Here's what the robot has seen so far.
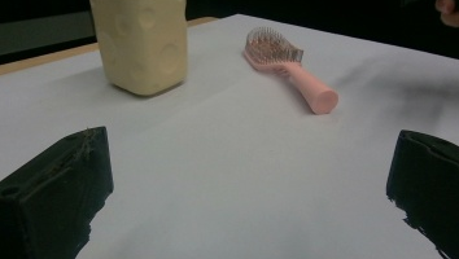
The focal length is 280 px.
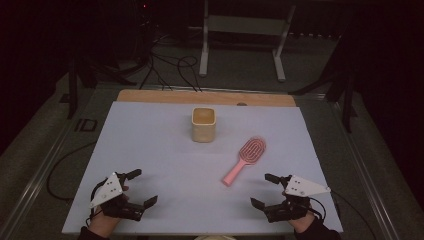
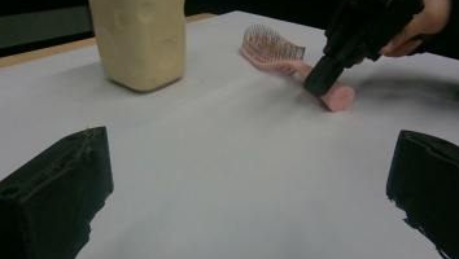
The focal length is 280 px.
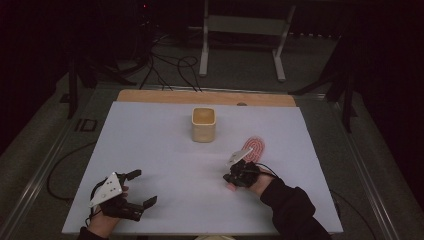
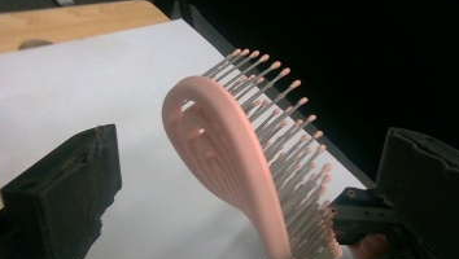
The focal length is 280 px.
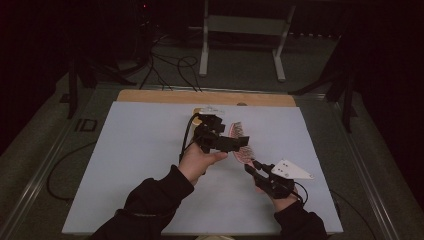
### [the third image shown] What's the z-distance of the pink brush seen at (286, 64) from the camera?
Approx. 15.4 inches

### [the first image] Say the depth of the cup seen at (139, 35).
Approx. 11.0 inches

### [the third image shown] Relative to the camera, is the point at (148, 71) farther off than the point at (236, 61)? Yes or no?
No

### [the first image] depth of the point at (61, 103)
Approx. 12.0 inches

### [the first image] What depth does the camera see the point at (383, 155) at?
Approx. 10.3 inches

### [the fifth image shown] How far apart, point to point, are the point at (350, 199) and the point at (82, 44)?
Approx. 15.0 inches

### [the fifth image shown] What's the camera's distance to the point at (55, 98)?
Approx. 12.4 inches

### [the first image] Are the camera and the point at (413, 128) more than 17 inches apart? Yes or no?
No

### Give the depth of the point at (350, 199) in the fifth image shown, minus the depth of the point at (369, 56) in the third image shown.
-3.5 inches

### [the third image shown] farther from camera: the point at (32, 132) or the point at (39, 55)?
The point at (39, 55)

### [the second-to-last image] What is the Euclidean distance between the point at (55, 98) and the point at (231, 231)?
Approx. 9.8 inches

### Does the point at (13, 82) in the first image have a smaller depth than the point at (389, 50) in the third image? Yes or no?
No

